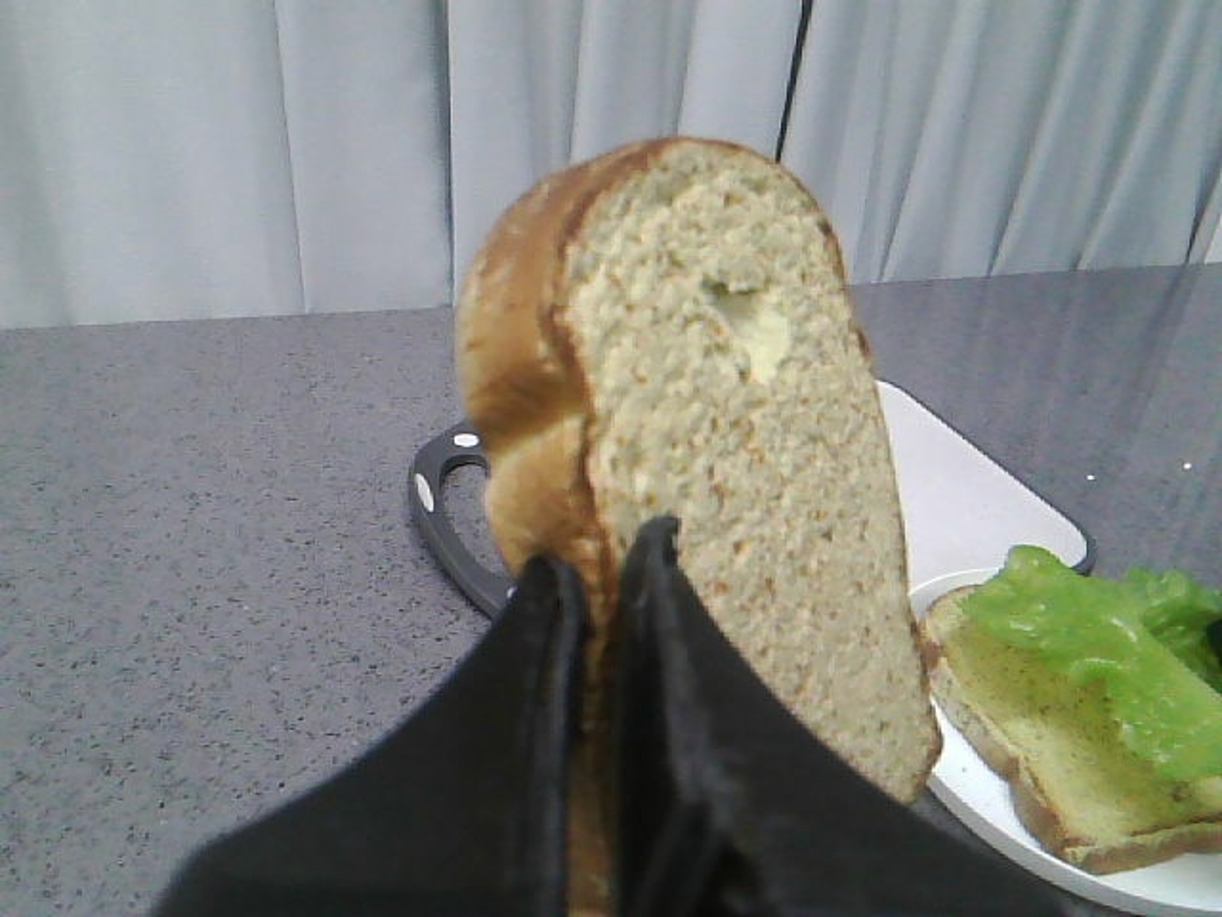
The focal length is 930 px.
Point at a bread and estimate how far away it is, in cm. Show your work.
Position in the image: (1093, 801)
Endpoints: (1016, 807), (1102, 693)
Size in pixels = √((1102 - 1016)² + (807 - 693)²) = 143 px
Actual size ≈ 5.3 cm
Distance = focal length · actual size / size in pixels = 930 · 5.3 / 143 = 34.5 cm
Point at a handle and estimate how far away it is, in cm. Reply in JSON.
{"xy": [451, 449], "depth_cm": 55.4}
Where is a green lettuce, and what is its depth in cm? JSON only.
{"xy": [1131, 635], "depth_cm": 36.4}
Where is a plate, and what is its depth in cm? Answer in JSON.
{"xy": [1156, 889], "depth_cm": 33.0}
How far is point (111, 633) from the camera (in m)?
0.415
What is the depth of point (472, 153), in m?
0.711
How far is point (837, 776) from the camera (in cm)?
7.6
